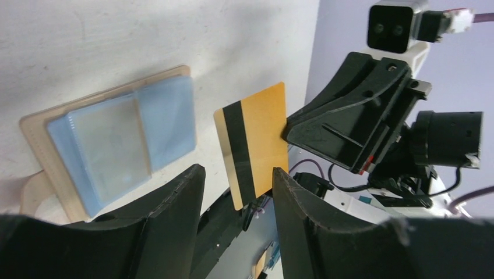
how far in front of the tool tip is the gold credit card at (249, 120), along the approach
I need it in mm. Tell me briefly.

Something like 29 millimetres.

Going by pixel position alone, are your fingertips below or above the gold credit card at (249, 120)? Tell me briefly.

The fingertips appear below the gold credit card at (249, 120) in the shot.

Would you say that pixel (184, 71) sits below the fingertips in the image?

No.

